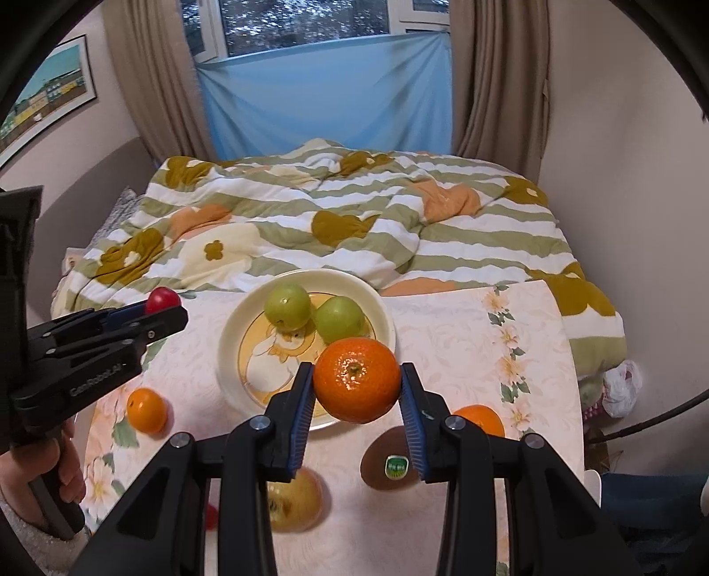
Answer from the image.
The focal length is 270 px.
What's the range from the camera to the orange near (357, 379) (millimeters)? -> Depth: 101 millimeters.
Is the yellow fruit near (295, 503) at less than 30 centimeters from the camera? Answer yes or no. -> yes
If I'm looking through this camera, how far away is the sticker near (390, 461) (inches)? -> Estimated at 7.5 inches.
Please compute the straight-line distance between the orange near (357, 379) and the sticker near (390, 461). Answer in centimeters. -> About 13.5 centimeters, straight-line.
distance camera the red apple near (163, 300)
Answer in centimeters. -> It's 16.6 centimeters away.
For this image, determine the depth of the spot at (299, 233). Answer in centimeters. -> Close to 71.0 centimeters.
